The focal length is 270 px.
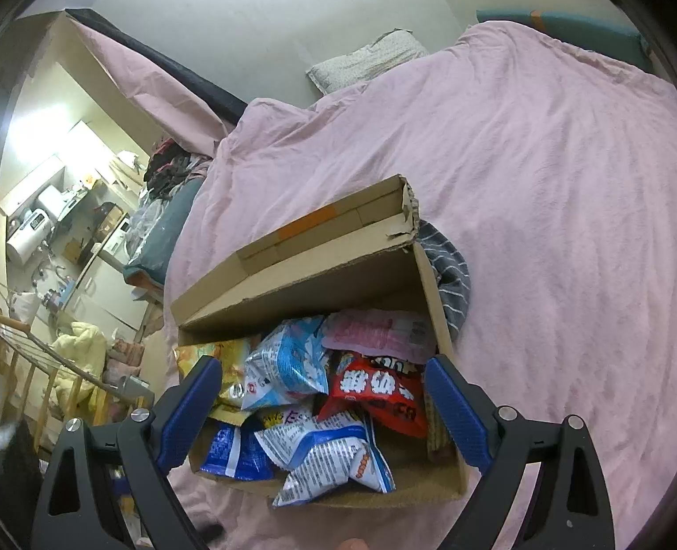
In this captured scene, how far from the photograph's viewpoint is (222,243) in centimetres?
59.2

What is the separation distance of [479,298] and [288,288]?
0.199 metres

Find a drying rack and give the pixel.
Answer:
(47,365)

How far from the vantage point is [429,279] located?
0.594ft

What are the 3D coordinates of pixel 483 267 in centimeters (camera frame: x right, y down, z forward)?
(16.6, -1.0, 28.0)

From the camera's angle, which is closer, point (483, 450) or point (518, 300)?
point (483, 450)

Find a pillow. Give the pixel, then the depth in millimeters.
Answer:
(365, 60), 1059 millimeters

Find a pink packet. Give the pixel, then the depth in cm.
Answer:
[379, 334], 25.2 cm

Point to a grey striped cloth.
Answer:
[454, 272]

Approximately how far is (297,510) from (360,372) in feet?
0.621

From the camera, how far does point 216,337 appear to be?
12.28 inches

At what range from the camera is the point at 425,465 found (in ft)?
0.599

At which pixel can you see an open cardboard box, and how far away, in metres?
(317, 272), 0.210 metres

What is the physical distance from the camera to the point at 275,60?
1112mm

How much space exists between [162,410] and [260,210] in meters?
0.623

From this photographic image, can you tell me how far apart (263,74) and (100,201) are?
7.965ft

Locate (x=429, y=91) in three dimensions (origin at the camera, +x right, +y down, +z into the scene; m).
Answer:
(0.259, -0.507, 0.596)

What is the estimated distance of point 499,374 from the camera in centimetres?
21.0

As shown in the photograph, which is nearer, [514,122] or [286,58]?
[514,122]

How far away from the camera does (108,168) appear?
1.989m

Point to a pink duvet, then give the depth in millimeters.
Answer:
(533,188), 281 millimeters

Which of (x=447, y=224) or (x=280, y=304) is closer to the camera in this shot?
(x=280, y=304)

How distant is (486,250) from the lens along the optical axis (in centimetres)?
28.7
